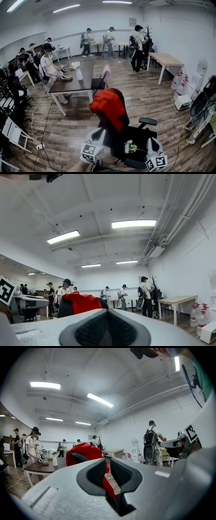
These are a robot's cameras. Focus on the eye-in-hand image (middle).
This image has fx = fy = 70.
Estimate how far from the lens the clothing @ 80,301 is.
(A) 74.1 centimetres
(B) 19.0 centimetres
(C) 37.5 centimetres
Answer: C
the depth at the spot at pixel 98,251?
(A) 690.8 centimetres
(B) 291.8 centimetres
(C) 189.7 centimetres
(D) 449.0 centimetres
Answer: D
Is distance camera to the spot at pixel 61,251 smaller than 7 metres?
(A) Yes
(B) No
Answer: A
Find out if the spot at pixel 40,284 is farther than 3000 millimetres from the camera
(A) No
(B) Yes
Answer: B
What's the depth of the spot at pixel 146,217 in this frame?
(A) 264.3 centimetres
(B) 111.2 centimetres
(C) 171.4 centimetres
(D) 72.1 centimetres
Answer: A
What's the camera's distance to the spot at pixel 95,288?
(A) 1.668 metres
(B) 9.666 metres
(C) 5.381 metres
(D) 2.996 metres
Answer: C
